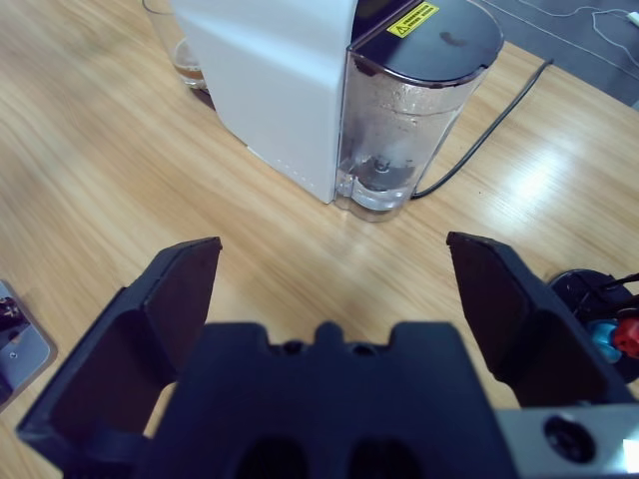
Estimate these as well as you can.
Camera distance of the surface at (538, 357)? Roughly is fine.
7 cm
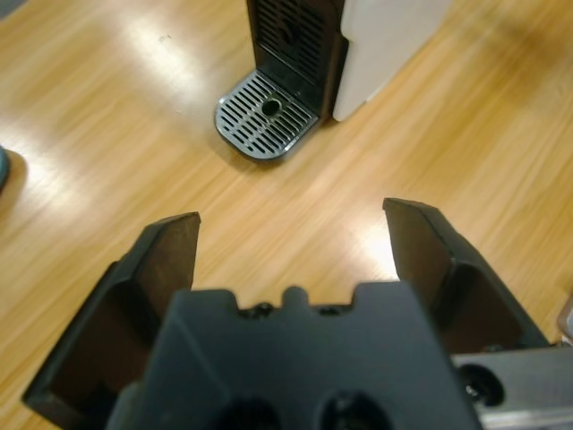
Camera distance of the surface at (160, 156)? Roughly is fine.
26 cm
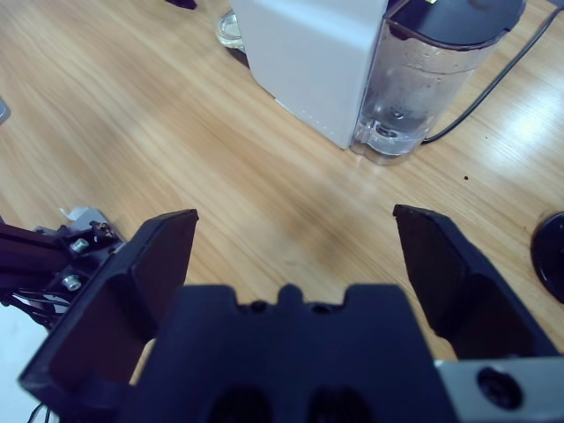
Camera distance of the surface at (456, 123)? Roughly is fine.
33 cm
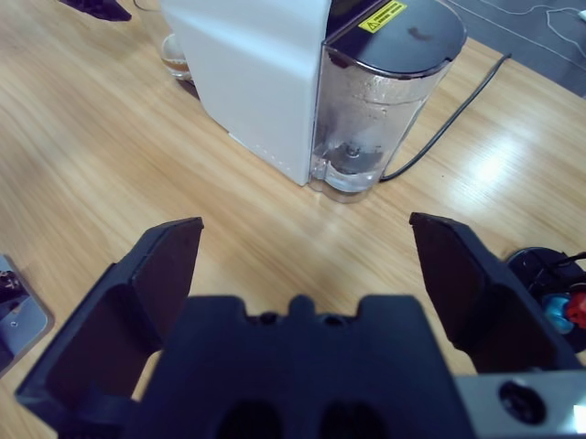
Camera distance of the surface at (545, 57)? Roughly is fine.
164 cm
